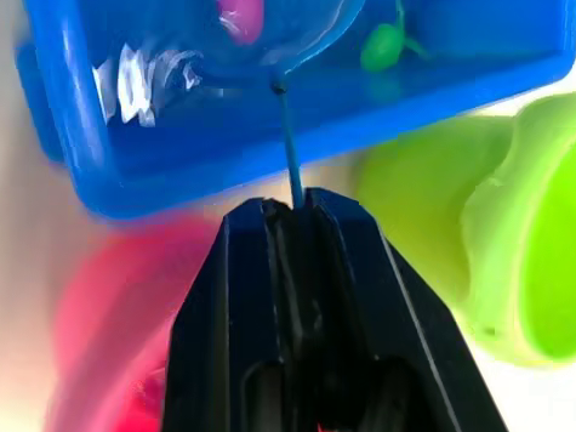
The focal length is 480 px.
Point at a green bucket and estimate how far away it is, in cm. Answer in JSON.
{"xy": [507, 209], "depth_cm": 15.3}
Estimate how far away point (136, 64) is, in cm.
15.9
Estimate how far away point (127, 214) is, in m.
0.119
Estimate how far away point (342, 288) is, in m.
0.064
